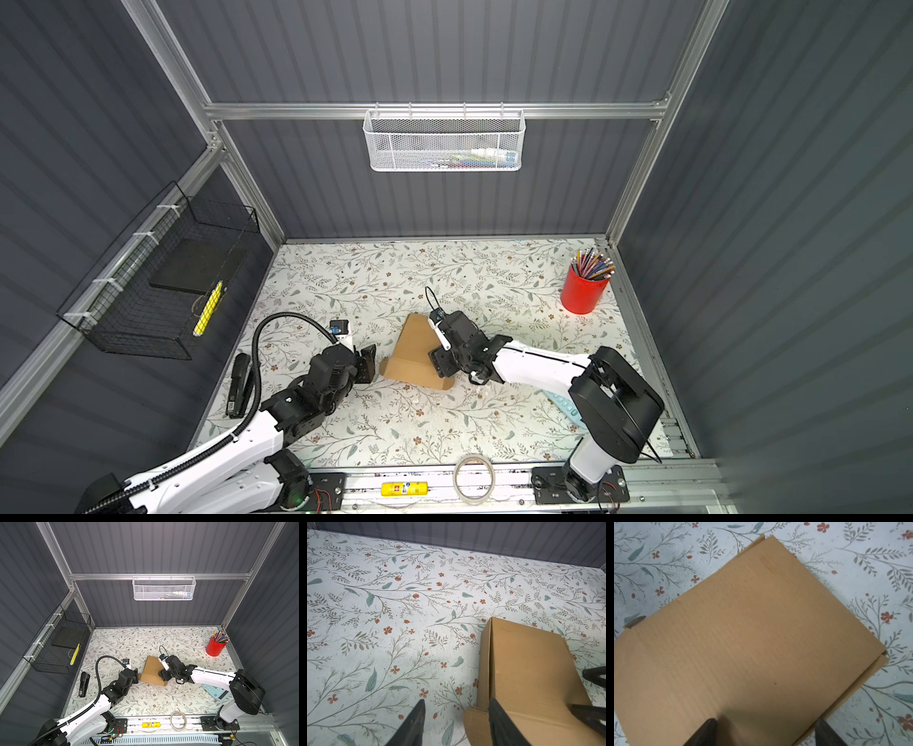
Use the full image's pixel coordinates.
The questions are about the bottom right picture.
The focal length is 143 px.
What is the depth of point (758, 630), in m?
0.12
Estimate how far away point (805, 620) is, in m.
0.12
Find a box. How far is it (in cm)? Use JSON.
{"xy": [741, 644], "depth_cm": 11.3}
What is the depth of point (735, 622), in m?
0.12
